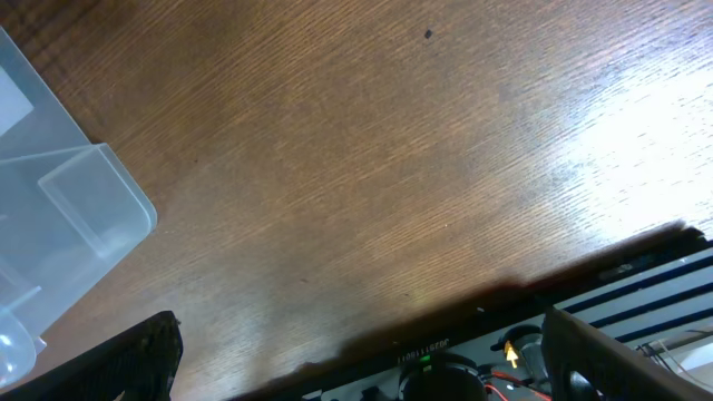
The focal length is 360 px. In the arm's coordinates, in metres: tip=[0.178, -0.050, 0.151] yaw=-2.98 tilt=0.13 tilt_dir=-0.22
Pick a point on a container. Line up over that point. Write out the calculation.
Container: pixel (78, 212)
Where the gripper would land: (383, 162)
Error right in the picture ≈ -0.244 m
Error up in the picture ≈ -0.052 m
Picture right, in the arm's axes = (cos(yaw), sin(yaw)) = (cos(-2.98), sin(-2.98)) = (-0.987, -0.161)
Picture up, in the arm's axes = (-sin(yaw), cos(yaw)) = (0.161, -0.987)
Move = error right × picture right + error up × picture up = -0.244 × (-0.987, -0.161) + (-0.052) × (0.161, -0.987) = (0.232, 0.091) m
New position = tip + move = (0.178, -0.050) + (0.232, 0.091) = (0.410, 0.041) m
Length of the move = √(0.232² + 0.091²) = 0.249 m
Lined up already (within 0.02 m)? 0.249 ≥ 0.02, so no
